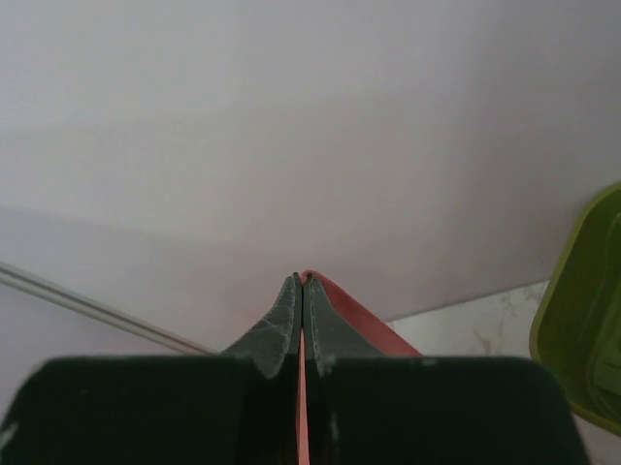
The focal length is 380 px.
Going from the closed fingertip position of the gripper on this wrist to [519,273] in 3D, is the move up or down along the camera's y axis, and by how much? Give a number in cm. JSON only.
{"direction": "down", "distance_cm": 4.3}

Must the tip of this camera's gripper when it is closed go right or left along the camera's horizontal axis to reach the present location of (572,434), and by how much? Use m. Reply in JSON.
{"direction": "right", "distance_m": 0.023}

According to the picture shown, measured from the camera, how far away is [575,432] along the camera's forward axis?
3.1 cm

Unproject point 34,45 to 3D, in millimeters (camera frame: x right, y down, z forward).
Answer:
(-270, -185, 369)

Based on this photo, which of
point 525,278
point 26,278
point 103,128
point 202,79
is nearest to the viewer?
point 202,79

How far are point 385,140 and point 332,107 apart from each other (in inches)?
2.82

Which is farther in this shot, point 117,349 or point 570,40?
point 117,349

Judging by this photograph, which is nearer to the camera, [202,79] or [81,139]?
[202,79]

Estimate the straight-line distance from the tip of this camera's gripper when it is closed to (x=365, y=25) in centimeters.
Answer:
26.9

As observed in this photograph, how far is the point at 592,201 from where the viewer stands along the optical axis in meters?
0.449

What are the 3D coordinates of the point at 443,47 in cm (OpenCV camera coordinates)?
(11.9, -16.3, 33.0)

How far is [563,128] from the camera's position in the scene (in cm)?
38.0

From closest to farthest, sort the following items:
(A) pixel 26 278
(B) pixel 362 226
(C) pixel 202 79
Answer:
(C) pixel 202 79 < (B) pixel 362 226 < (A) pixel 26 278

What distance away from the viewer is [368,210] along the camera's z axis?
1.678 ft

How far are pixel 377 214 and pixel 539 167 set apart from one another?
19.7 cm

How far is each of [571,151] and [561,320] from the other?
0.188 meters

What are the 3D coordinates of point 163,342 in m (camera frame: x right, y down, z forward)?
(-0.358, 0.269, 0.930)

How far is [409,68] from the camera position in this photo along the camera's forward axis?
1.145 feet

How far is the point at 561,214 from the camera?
0.480 m

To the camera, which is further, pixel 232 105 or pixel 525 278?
pixel 525 278

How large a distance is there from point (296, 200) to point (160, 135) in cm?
18.5

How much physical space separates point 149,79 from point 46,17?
98 mm

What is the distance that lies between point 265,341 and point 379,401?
57mm

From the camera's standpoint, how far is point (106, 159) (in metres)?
0.484

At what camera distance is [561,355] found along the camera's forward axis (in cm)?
42.3

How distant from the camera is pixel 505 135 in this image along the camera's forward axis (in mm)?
394

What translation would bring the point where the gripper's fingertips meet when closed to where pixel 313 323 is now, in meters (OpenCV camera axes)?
(0.003, 0.002, -0.051)
